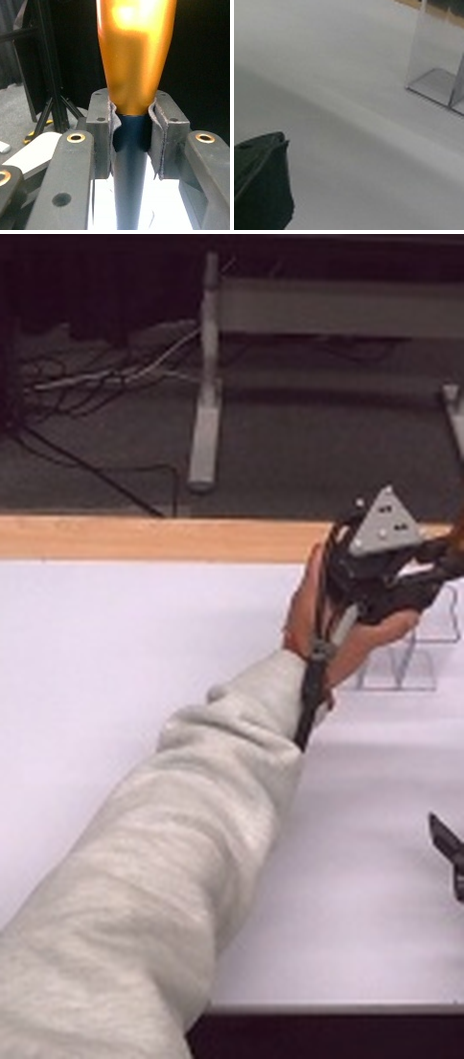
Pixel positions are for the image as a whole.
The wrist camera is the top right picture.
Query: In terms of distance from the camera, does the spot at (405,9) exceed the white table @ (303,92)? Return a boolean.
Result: true
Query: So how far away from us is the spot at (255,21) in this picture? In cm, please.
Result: 37.9cm
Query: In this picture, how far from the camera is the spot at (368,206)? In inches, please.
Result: 7.8in
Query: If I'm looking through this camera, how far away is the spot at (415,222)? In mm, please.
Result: 192mm
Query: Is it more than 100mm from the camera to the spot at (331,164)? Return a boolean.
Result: true
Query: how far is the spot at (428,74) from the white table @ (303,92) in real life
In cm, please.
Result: 9.3cm
